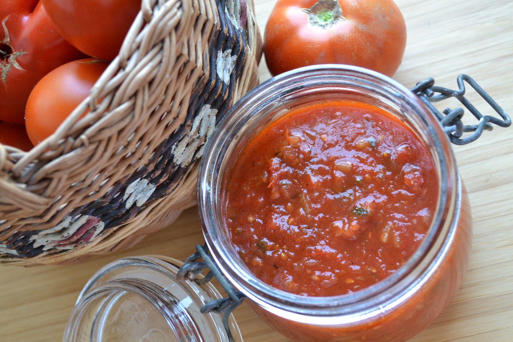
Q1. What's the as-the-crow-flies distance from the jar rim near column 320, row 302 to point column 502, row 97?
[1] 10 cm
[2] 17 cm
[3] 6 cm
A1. [2] 17 cm

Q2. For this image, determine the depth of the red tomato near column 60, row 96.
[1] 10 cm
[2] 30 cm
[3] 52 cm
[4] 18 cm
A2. [2] 30 cm

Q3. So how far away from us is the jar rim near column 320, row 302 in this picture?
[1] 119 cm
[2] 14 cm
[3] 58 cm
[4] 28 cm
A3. [4] 28 cm

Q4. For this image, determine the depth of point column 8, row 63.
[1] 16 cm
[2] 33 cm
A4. [2] 33 cm

